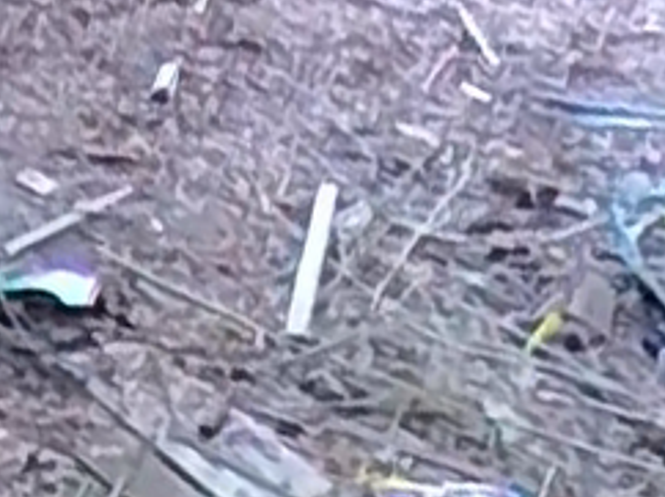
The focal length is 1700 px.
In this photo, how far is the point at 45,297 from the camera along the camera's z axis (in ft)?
3.475

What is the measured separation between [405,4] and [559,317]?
47.1 centimetres

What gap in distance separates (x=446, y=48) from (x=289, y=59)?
0.149 m

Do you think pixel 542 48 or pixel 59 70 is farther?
pixel 542 48

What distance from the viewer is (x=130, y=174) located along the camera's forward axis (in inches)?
48.27

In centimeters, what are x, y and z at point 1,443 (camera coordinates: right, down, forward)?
(-18.9, 11.1, 96.5)

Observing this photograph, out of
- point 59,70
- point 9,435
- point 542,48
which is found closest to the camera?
point 9,435

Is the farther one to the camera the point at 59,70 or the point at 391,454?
the point at 59,70

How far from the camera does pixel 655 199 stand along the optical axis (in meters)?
1.317

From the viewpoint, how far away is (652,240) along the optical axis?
127.4cm

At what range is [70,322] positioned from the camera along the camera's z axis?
3.436 ft

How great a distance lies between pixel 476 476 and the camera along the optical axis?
0.989 m

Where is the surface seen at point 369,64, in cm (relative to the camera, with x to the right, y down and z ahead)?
(3.2, -15.8, 145.7)

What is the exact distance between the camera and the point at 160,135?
129.9cm

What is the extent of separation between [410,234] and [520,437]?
0.241 m

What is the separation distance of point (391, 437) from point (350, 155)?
37.1 centimetres

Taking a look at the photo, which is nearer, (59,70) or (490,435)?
(490,435)

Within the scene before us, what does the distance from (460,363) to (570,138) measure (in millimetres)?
364

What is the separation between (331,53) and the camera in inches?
57.67

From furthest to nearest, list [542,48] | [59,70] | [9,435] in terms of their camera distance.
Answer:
[542,48] > [59,70] > [9,435]

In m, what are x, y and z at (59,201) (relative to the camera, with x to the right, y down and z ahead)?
(-0.189, -0.032, 1.170)

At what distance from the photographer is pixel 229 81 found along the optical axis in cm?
138.6

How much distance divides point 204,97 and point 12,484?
49.8 centimetres
